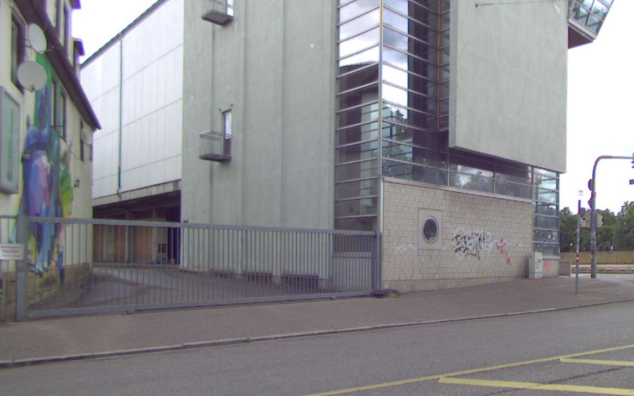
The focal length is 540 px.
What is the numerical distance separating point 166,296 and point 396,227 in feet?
24.8

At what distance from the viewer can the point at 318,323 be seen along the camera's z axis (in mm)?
10594

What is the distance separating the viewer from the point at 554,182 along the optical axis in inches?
1041

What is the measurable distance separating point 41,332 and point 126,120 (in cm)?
3222

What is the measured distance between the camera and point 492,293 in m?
15.9

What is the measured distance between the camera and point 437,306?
12915 mm

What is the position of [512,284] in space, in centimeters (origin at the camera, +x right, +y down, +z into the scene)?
(675, 285, 1783)

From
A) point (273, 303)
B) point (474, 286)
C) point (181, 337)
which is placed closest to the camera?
point (181, 337)

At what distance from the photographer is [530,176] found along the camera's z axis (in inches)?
924

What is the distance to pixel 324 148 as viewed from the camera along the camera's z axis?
19.6 m

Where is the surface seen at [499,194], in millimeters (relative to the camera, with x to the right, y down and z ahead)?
(7629, -157, 21855)

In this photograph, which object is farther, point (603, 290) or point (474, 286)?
point (474, 286)

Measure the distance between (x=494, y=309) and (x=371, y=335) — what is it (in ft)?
15.9

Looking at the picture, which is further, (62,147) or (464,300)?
(62,147)

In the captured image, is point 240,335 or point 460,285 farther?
point 460,285

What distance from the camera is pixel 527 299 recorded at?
14398 millimetres

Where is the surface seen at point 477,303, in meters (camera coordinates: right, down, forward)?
(4.22, 2.64, 13.69)

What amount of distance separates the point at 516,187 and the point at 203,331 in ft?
55.8

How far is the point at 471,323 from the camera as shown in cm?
1022

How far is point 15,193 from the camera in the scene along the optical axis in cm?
1304

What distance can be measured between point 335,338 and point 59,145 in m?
13.3

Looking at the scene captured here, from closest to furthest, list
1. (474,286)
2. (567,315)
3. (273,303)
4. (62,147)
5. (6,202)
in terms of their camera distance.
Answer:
(567,315) → (6,202) → (273,303) → (474,286) → (62,147)

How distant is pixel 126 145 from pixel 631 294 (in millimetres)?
33735
